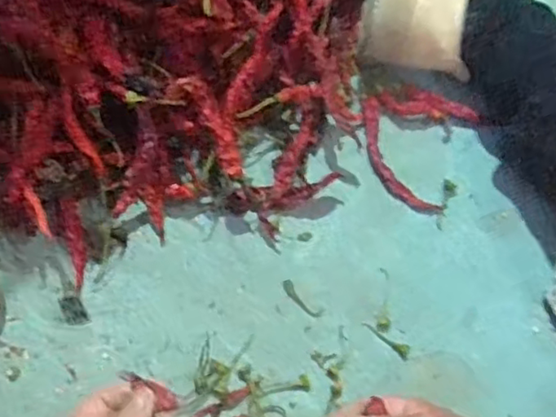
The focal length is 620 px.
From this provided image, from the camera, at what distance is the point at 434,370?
0.465 metres

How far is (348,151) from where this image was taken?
515 mm

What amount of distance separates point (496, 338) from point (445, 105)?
0.191 meters

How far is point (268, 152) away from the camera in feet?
1.704

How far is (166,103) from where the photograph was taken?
0.498 metres

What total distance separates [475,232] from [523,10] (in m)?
0.176

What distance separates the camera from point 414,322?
0.476 metres

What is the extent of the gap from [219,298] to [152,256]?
62mm

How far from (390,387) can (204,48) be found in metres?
0.296

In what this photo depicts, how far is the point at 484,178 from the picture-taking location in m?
0.503

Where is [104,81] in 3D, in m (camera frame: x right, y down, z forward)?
(-0.128, -0.094, 0.485)

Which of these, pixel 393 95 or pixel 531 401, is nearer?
pixel 531 401

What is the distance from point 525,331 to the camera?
464mm

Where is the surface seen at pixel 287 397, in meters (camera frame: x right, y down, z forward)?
(0.008, 0.146, 0.470)

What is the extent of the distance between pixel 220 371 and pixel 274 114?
21.1cm

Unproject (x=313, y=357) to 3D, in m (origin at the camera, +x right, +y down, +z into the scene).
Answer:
(0.028, 0.117, 0.477)

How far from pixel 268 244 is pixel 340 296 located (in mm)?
71

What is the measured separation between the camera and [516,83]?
490 mm

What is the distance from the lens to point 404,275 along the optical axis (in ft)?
1.596
